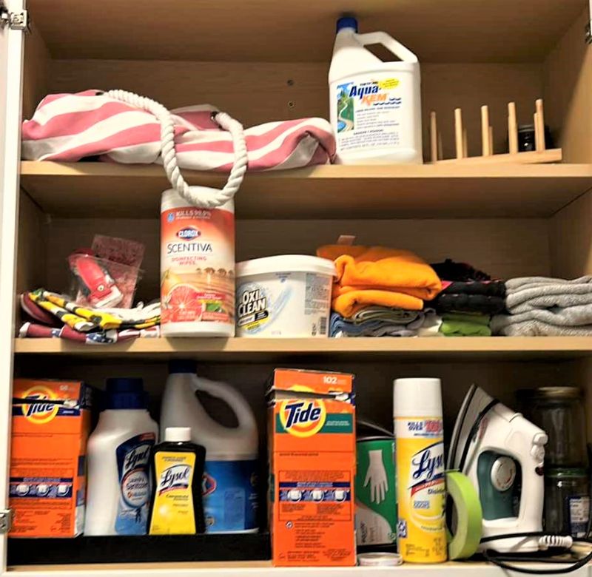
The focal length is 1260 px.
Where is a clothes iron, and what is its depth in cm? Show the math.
Location: (501, 469)
Edge pixels: (479, 387), (523, 552)
Span in pixels = √((523 - 479)² + (552 - 387)²) = 171 px
Actual span ≈ 24.6 cm
Distance from the camera = focal length × actual span / span in pixels = 1260 × 24.6 / 171 = 181.3 cm
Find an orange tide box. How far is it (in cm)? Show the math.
Location: (311, 467)
Edge pixels: (310, 371), (313, 565)
Span in pixels = √((313 - 310)² + (565 - 371)²) = 194 px
Actual span ≈ 26.4 cm
Distance from the camera = focal length × actual span / span in pixels = 1260 × 26.4 / 194 = 171.5 cm
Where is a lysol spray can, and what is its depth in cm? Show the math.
Location: (419, 470)
Edge pixels: (416, 379), (424, 561)
Span in pixels = √((424 - 416)² + (561 - 379)²) = 182 px
Actual span ≈ 25.5 cm
Distance from the camera = focal length × actual span / span in pixels = 1260 × 25.5 / 182 = 176.5 cm
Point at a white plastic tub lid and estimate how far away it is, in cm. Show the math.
Location: (286, 265)
Edge pixels: (236, 266), (334, 264)
Span in pixels = √((334 - 236)² + (266 - 264)²) = 98 px
Actual span ≈ 13.9 cm
Distance from the camera = focal length × actual span / span in pixels = 1260 × 13.9 / 98 = 178.7 cm
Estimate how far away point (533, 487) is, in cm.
178.6
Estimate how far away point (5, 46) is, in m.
1.778
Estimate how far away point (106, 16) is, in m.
1.906
